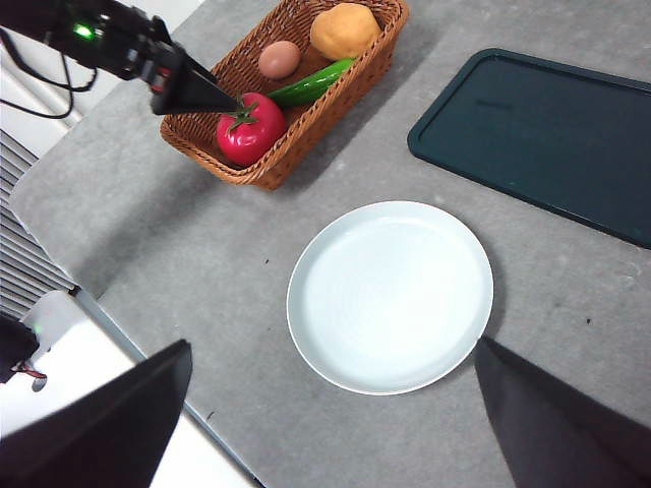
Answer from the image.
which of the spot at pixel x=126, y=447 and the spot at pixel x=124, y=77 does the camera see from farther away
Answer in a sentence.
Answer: Between the spot at pixel x=126, y=447 and the spot at pixel x=124, y=77, the object deeper in the scene is the spot at pixel x=124, y=77.
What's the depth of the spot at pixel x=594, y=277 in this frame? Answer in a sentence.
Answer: The depth at the spot at pixel x=594, y=277 is 37 centimetres.
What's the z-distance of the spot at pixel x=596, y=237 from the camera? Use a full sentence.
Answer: The camera's distance to the spot at pixel x=596, y=237 comes out to 38 centimetres.
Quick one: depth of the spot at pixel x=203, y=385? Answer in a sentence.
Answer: The distance between the lens and the spot at pixel x=203, y=385 is 44 centimetres.
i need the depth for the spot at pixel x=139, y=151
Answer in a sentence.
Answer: In this image, the depth of the spot at pixel x=139, y=151 is roughly 66 centimetres.
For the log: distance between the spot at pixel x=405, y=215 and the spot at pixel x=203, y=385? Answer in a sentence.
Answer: The actual distance between the spot at pixel x=405, y=215 and the spot at pixel x=203, y=385 is close to 25 centimetres.
